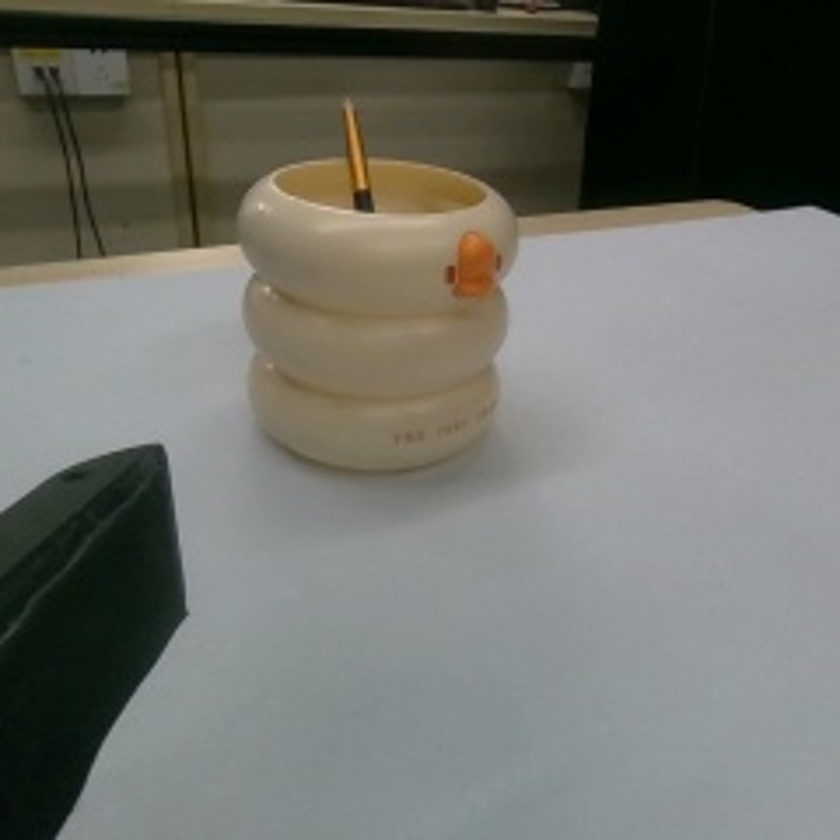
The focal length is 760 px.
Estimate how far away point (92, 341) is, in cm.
36.4
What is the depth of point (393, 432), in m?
0.276
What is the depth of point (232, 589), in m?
0.235
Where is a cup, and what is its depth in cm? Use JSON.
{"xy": [376, 302], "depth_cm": 25.1}
